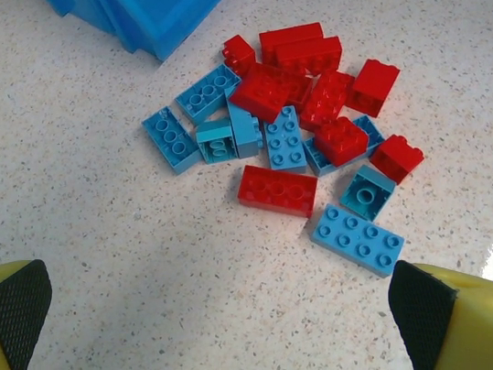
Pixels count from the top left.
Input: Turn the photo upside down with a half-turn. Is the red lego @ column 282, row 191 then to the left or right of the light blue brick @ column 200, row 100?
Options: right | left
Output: left
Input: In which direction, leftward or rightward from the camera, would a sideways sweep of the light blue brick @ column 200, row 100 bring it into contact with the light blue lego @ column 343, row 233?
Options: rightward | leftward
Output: rightward
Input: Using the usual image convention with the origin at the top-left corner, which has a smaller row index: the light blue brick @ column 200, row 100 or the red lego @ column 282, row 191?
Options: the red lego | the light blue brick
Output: the light blue brick
